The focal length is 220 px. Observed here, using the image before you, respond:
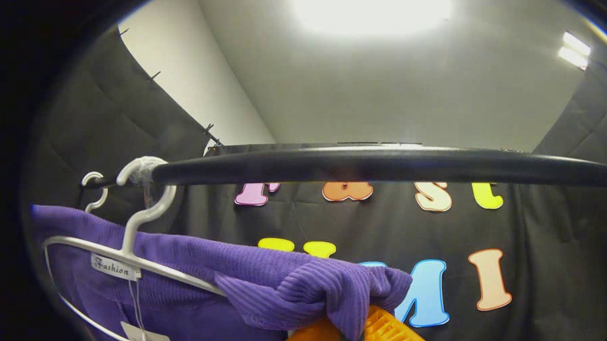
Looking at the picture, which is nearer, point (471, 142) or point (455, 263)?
point (455, 263)

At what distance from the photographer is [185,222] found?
0.901 m

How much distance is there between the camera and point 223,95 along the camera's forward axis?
207.5cm

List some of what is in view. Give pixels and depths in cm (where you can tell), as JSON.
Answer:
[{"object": "rail", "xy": [392, 167]}, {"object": "sweater", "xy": [244, 276], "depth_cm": 11.1}]

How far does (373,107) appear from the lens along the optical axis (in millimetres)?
2264

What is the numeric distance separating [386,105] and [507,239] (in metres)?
2.019

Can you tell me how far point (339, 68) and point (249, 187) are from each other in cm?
162.2

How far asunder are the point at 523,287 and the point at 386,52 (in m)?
2.118

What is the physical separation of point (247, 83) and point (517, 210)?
8.898 feet

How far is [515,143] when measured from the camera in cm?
180.6

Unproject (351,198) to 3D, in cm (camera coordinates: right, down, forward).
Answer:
(20.2, 13.1, 88.5)

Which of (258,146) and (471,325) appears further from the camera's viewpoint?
(258,146)

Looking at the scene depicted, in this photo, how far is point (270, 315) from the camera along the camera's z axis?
0.294ft

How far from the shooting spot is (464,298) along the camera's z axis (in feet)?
1.446

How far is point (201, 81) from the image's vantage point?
175.1 centimetres

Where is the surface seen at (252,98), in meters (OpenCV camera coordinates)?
(-0.668, -1.019, 2.516)

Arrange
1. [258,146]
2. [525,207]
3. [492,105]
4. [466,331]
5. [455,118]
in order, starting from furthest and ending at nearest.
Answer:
[455,118], [492,105], [258,146], [525,207], [466,331]

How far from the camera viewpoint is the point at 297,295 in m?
0.093
